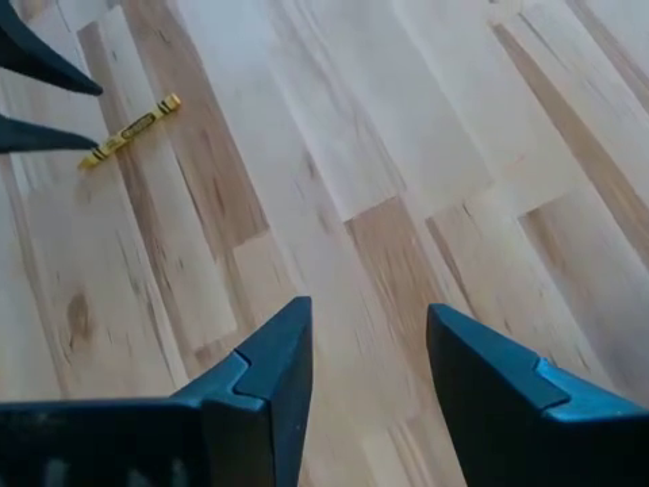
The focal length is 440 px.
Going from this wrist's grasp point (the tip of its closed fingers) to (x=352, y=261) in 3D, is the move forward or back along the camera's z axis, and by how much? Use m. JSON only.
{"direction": "forward", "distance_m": 0.156}

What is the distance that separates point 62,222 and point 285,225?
177 mm

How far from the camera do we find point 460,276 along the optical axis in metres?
0.246

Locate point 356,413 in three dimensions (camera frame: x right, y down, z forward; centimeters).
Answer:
(1.8, 9.7, 24.9)

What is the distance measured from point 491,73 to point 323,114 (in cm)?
10.6

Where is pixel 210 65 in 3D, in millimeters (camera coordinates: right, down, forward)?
(-82, -128, 319)

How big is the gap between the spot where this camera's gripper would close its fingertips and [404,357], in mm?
149

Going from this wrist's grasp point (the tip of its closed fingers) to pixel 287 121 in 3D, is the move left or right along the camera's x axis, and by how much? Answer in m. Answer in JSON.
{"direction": "left", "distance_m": 0.039}

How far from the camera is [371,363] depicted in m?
0.252

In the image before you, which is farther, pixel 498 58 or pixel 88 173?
pixel 88 173

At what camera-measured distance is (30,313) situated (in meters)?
0.324

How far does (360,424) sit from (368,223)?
11.6 cm

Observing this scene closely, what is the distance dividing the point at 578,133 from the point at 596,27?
0.066m

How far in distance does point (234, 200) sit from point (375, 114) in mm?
108

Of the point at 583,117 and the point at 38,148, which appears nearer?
the point at 583,117

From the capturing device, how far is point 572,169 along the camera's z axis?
0.239 metres

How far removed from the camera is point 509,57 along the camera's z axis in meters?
0.260

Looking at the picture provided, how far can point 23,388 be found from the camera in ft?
1.030

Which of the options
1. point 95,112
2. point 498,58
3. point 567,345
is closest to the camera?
point 567,345

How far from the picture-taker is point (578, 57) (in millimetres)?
248

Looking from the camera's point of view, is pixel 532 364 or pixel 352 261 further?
pixel 352 261

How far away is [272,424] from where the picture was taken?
2.46 inches

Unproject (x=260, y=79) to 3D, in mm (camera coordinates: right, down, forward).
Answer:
(-44, -114, 305)

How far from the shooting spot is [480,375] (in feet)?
0.248

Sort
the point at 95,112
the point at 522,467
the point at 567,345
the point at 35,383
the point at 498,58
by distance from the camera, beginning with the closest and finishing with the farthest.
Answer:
the point at 522,467
the point at 567,345
the point at 498,58
the point at 35,383
the point at 95,112

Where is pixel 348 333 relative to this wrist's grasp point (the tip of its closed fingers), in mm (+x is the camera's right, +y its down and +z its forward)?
(0, 34, 150)

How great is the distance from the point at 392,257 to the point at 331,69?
0.435 feet
